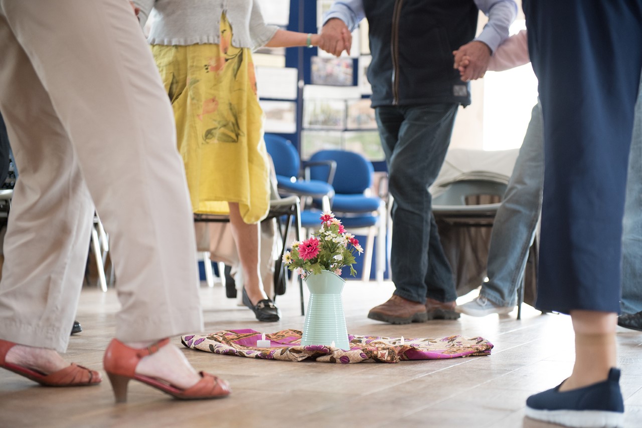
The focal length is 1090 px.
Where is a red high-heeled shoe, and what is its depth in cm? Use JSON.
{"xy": [127, 368], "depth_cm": 205.4}
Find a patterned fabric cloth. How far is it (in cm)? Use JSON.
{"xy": [334, 355], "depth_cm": 262.7}
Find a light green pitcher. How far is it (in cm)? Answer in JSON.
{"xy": [325, 311], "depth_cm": 275.8}
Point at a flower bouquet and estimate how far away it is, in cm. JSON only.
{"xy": [324, 279], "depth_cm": 278.1}
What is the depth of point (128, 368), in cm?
205.4
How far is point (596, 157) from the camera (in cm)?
204.3
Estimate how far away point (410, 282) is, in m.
3.623
